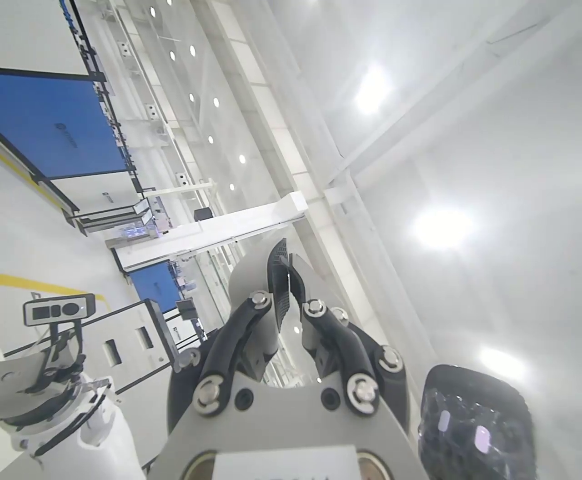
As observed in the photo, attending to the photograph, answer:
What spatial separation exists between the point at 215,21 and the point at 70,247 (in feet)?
14.326

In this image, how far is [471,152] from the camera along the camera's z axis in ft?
7.209

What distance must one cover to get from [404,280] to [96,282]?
4230 mm

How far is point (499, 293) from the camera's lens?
2403 mm

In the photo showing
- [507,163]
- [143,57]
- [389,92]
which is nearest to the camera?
[507,163]

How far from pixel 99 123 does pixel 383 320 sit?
4.490m

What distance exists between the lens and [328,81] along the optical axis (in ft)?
9.904

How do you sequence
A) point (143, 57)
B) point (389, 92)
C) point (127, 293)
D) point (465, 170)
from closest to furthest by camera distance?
point (465, 170)
point (389, 92)
point (127, 293)
point (143, 57)

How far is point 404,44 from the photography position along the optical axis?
2255 millimetres

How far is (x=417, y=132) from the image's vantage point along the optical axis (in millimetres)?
2486

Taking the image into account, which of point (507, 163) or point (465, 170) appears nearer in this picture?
point (507, 163)

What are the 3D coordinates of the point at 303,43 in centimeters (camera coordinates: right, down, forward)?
(23.8, -316.9, 305.6)

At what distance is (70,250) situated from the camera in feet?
7.434

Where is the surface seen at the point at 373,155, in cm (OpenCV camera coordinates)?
(122.4, -139.5, 293.4)

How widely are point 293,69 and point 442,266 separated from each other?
3731 millimetres

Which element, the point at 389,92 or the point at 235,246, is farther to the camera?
the point at 235,246

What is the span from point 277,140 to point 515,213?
3210 mm

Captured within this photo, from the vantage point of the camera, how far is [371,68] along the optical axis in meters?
2.581

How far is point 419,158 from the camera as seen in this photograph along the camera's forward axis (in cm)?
256.1

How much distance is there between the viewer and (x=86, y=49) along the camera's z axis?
1343mm

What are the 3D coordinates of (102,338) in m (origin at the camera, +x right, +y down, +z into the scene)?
(-0.812, 0.374, 0.889)

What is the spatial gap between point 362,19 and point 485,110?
1.832 metres

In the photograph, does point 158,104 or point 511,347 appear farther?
point 158,104
